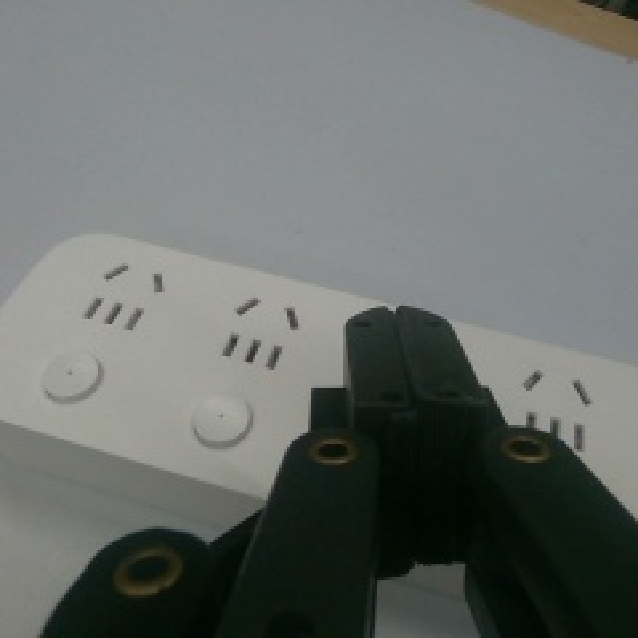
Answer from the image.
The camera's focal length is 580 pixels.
The round button @ 73,378 measures 1.4cm across.
The round button @ 73,378 lies at roughly 14.7cm from the camera.
